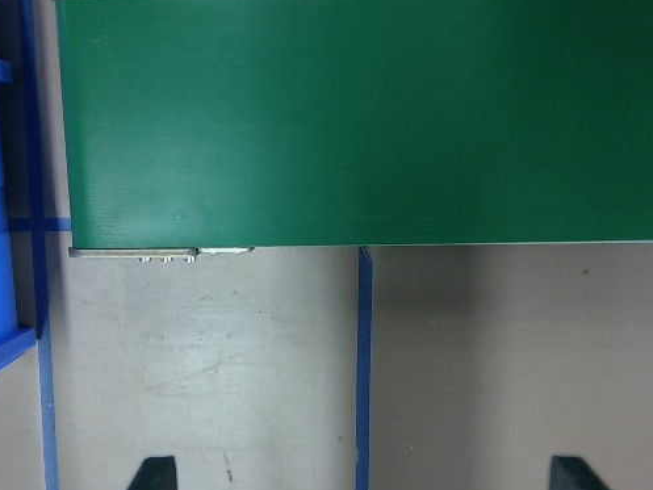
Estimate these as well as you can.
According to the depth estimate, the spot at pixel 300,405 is 46.3 cm from the camera.
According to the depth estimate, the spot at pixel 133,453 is 46.9 cm from the camera.
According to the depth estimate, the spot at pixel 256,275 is 45.0 cm from the camera.
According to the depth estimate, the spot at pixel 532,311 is 45.3 cm from the camera.
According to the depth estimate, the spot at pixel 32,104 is 43.4 cm from the camera.
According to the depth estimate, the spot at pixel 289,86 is 36.6 cm from the camera.
